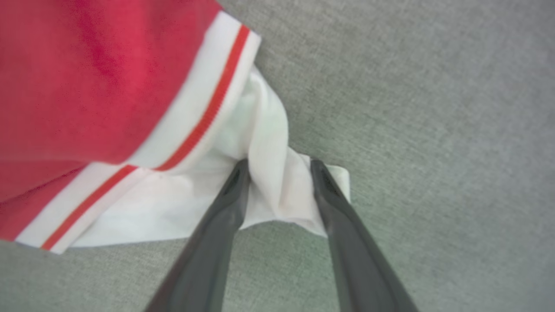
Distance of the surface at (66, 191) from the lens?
0.086 metres.
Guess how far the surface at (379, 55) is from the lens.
0.082 metres.
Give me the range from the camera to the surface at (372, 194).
0.095 metres.
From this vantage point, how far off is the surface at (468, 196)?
0.098 metres.
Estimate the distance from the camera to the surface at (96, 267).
0.100 metres.
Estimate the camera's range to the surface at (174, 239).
0.099 metres.
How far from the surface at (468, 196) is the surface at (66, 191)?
0.182 metres.
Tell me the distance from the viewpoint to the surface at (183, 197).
0.094 metres.
